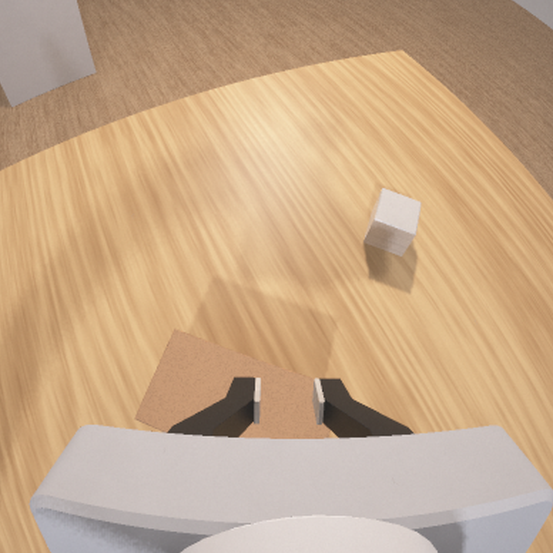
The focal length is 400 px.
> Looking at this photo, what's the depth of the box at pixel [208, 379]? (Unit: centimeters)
24 cm
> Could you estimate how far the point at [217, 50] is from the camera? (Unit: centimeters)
200 cm
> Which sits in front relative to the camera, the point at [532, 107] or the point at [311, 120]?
The point at [311, 120]
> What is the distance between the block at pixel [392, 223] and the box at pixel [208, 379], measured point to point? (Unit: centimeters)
22 cm
